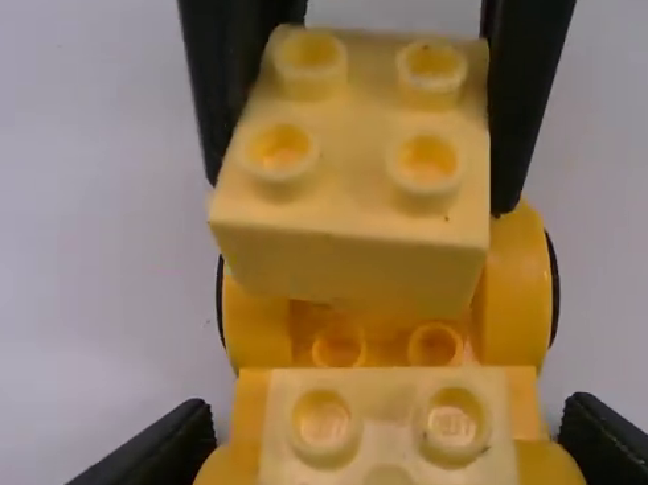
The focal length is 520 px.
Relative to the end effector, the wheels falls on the right.
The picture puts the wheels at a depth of 0.079 meters.
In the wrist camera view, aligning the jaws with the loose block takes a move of 0.004 meters to the left and 0.049 meters up.
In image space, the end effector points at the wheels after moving up.
